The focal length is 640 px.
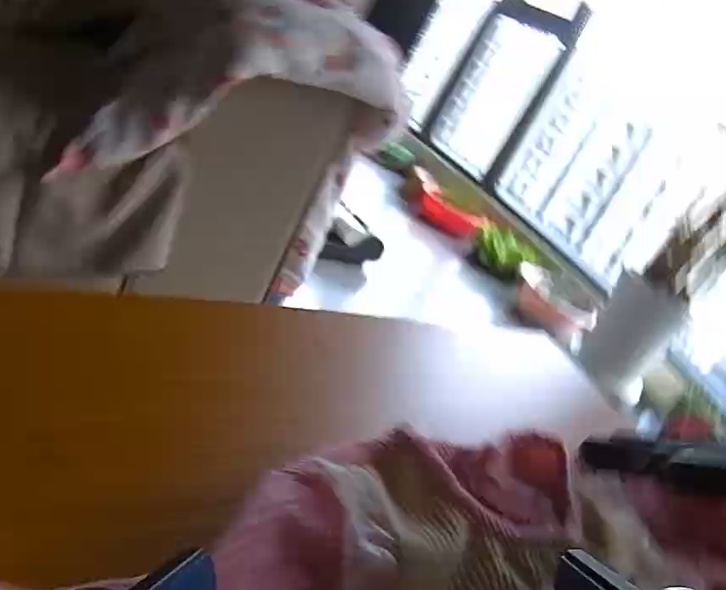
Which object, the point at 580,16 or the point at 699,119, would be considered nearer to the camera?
the point at 699,119

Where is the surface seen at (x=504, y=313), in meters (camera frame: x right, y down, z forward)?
(0.521, 0.062, 2.327)

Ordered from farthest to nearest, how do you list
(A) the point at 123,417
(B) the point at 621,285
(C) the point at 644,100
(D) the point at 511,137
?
(D) the point at 511,137 → (C) the point at 644,100 → (B) the point at 621,285 → (A) the point at 123,417

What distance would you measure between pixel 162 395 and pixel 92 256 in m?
0.609

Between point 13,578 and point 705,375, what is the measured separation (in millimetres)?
2340

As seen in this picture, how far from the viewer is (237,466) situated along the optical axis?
251 mm

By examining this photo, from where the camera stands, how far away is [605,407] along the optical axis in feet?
1.667

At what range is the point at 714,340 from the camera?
207.6 cm

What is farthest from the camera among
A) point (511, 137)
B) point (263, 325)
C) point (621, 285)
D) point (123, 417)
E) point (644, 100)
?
point (511, 137)

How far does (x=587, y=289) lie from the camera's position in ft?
8.297

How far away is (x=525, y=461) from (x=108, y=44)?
105.9 cm

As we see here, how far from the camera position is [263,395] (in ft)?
0.993

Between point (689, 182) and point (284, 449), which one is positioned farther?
point (689, 182)

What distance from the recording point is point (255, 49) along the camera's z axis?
0.721 metres

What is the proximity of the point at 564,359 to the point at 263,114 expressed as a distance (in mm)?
503

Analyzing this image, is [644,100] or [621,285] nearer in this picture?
[621,285]

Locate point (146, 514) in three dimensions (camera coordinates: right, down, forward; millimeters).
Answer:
(-77, 75, 207)

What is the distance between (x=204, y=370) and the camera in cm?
29.7

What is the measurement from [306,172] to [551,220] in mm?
2246

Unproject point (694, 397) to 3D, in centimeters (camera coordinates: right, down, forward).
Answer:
(110.5, 30.6, 190.9)

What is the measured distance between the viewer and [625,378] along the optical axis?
1.986 metres

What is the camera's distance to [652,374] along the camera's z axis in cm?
207.5

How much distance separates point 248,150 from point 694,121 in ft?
7.104
